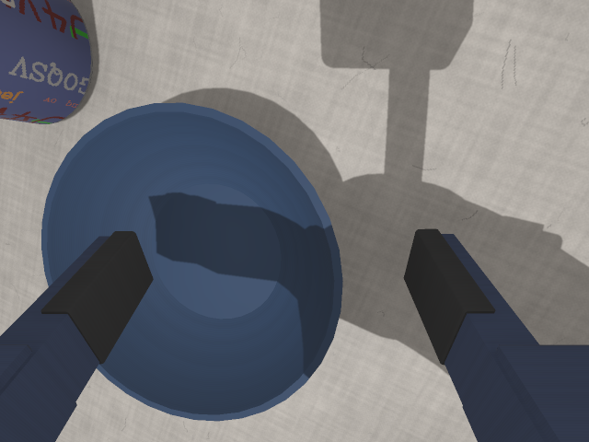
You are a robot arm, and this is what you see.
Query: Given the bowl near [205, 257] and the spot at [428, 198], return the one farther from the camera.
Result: bowl near [205, 257]
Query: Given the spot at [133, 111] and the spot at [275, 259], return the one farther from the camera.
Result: spot at [275, 259]
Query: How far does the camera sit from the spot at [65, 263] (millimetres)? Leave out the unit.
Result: 131
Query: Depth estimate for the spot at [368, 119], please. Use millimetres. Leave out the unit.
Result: 123
